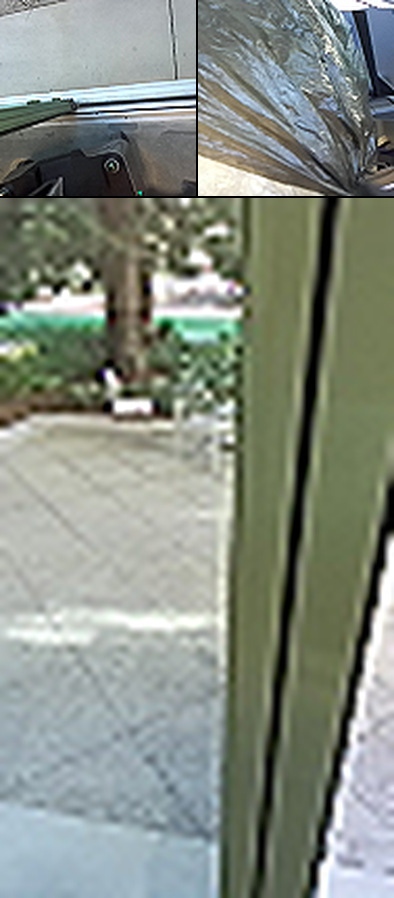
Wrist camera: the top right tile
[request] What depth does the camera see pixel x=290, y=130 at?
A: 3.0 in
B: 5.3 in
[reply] B
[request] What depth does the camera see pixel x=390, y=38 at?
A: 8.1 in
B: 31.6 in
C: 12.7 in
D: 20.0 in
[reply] D
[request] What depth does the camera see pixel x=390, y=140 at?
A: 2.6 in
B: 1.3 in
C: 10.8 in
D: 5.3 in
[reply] C
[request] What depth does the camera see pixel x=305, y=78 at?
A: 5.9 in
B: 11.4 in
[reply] A
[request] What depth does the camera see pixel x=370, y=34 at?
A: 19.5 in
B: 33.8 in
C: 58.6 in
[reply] A
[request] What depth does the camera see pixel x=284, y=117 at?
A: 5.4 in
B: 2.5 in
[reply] A
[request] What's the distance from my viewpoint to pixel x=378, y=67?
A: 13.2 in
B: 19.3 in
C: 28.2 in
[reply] B
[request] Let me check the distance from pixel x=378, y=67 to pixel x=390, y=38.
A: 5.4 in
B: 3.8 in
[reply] B
